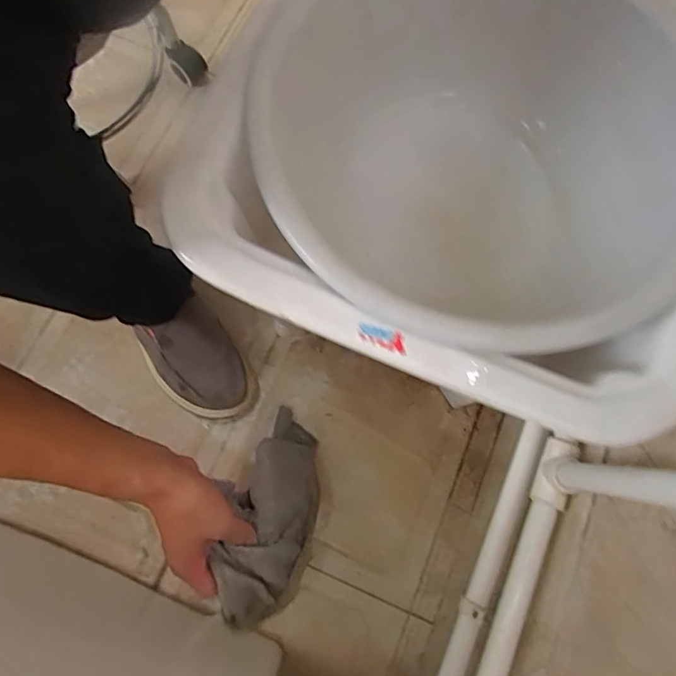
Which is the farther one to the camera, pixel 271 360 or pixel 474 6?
pixel 271 360

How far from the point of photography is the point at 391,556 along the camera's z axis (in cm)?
65.4

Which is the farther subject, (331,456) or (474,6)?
(331,456)

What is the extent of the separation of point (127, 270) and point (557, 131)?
0.50m

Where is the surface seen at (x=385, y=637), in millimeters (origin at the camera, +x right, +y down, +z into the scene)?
(57, 364, 633)

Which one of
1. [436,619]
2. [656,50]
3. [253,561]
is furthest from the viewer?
[436,619]

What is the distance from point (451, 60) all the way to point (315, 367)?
1.360 ft

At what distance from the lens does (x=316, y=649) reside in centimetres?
62.8

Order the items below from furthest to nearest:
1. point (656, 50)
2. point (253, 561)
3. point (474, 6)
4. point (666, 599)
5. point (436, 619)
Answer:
point (436, 619) → point (253, 561) → point (474, 6) → point (656, 50) → point (666, 599)

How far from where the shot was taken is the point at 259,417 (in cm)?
68.2

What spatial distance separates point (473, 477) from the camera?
0.67 meters

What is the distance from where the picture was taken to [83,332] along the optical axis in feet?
2.31

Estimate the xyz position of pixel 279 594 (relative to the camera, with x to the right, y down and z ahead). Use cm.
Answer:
(-6.0, 25.9, 52.5)

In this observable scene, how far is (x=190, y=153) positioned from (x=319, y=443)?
0.44 m

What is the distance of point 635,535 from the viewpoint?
0.34m

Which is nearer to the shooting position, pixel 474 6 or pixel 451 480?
pixel 474 6

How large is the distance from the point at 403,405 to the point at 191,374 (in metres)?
0.29

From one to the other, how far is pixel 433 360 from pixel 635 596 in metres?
0.20

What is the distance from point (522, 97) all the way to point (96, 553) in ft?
2.35

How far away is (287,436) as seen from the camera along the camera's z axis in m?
0.65

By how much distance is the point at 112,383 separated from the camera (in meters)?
0.70

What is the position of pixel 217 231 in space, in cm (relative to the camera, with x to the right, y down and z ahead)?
(-8.2, -7.2, 32.8)

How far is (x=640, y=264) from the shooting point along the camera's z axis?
1.342 ft
